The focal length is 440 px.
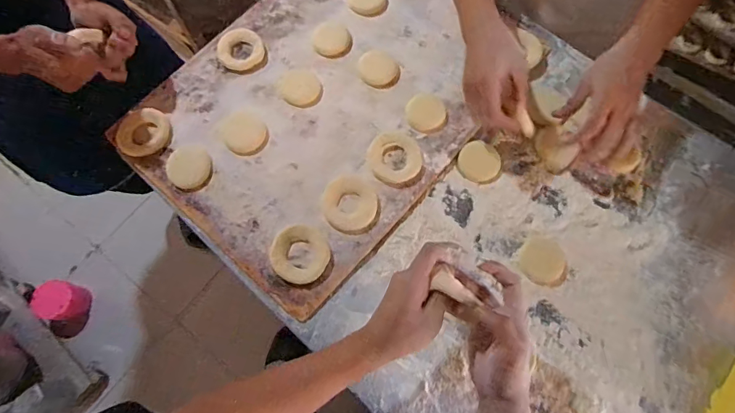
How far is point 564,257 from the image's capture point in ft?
2.02

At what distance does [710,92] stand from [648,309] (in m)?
1.34

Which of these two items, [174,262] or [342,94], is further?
[174,262]

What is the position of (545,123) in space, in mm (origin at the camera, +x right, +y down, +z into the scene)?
(276, -129, 680)

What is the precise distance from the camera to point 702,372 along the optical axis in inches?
22.42

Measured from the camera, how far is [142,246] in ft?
5.50

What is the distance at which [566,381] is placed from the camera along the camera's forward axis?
22.29 inches

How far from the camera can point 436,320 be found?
1.476 feet

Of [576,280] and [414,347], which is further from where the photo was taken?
[576,280]

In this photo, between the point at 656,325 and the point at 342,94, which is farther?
the point at 342,94

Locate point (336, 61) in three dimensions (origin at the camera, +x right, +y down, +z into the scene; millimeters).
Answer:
(-51, -237, 718)

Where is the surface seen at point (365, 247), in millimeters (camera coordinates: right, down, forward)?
(-3, 58, 620)

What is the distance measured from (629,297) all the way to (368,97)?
476 millimetres

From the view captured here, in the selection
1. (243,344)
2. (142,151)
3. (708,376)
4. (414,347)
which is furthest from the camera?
(243,344)

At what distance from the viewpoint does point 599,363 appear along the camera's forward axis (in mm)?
573

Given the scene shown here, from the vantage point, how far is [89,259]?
163.6cm

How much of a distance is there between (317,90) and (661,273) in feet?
1.88

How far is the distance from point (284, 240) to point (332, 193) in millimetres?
97

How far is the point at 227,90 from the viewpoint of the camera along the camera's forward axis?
708 mm

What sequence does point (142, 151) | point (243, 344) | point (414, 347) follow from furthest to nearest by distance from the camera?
point (243, 344)
point (142, 151)
point (414, 347)

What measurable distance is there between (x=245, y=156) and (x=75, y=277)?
1.35 meters

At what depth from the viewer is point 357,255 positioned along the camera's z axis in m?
0.62

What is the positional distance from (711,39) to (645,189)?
1.14 m
